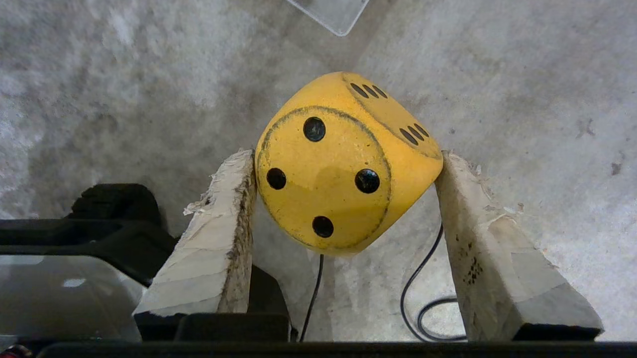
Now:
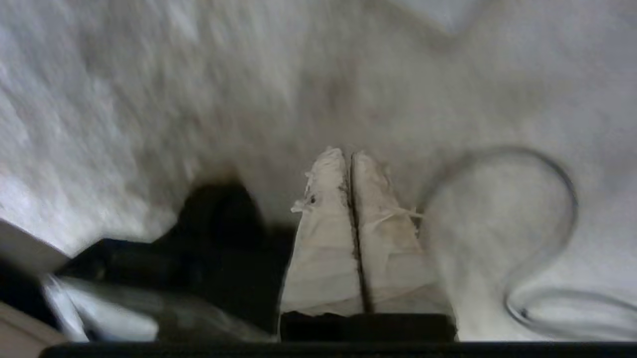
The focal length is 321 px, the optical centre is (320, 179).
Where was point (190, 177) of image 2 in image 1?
[92, 183]
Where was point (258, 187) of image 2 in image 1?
[169, 194]
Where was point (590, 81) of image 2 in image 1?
[442, 106]
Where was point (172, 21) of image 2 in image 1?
[109, 23]
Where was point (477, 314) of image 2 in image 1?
[379, 333]
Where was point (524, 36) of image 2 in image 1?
[397, 68]
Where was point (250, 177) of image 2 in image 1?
[161, 183]
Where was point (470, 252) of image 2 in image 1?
[369, 260]
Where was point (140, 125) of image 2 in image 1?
[43, 122]
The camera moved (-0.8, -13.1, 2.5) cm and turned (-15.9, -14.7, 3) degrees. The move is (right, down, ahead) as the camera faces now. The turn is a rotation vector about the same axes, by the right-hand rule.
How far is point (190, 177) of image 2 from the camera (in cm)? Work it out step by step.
Same point in image 1: (92, 183)
Lens distortion: small
Corrected for the turn = (92, 183) rotated by (15.9, 14.7, -3) degrees = (193, 106)
Parallax in y = 106 - 177 = -71 px
Pixels from centre = 106 - 179 = -73 px
Depth = (focal length * move down - pixels from centre * move ahead) / parallax = (321 * (-13.1) - (-73) * 2.5) / (-71) = (-4205.1 - (-182.5)) / (-71) = -4022.6 / (-71) = 56.7 cm
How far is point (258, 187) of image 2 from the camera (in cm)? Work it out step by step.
Same point in image 1: (169, 194)
Lens distortion: small
Corrected for the turn = (169, 194) rotated by (15.9, 14.7, -3) degrees = (257, 111)
Parallax in y = 111 - 187 = -76 px
Pixels from centre = 111 - 179 = -68 px
Depth = (focal length * move down - pixels from centre * move ahead) / parallax = (321 * (-13.1) - (-68) * 2.5) / (-76) = (-4205.1 - (-170)) / (-76) = -4035.1 / (-76) = 53.1 cm
